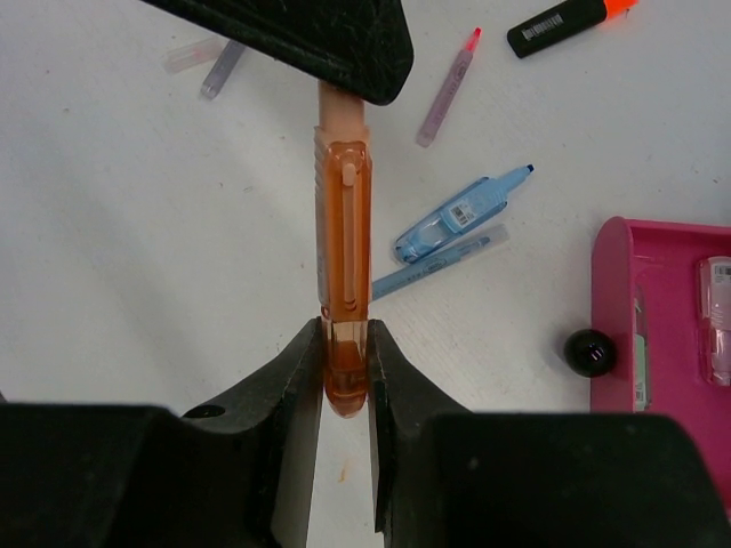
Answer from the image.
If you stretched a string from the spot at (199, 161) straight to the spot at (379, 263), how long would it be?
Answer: Roughly 146 mm.
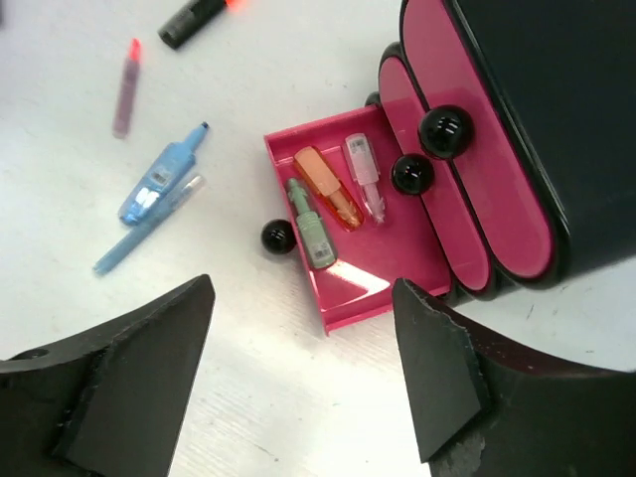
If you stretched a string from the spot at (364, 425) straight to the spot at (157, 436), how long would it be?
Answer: Roughly 254 mm.
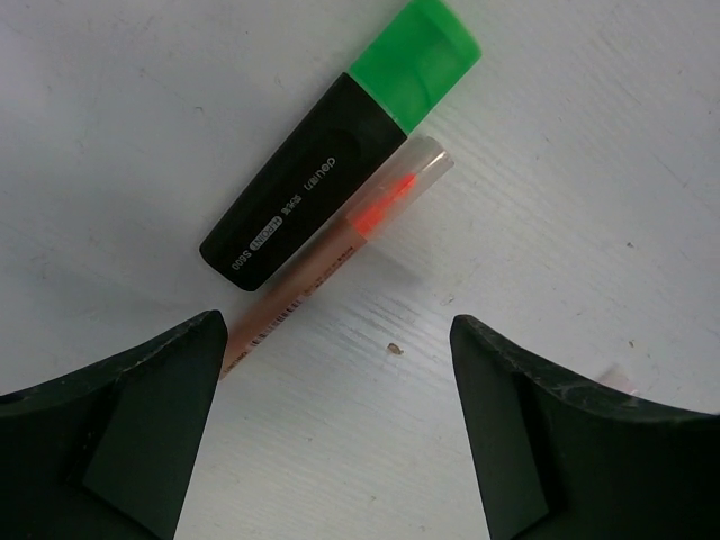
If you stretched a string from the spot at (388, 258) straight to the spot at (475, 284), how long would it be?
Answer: Roughly 37 mm.
